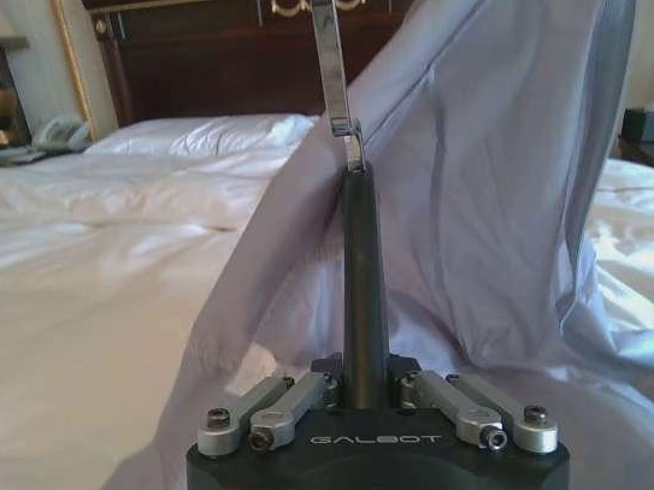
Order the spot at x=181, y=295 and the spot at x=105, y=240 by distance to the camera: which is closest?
The spot at x=181, y=295, it seems.
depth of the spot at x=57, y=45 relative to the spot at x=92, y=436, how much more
by 1.71 meters
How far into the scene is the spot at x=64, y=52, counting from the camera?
Roughly 2.14 meters from the viewpoint.
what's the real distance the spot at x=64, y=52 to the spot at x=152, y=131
Straight line: 0.78 meters.
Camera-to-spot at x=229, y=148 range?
The depth is 1.59 meters.
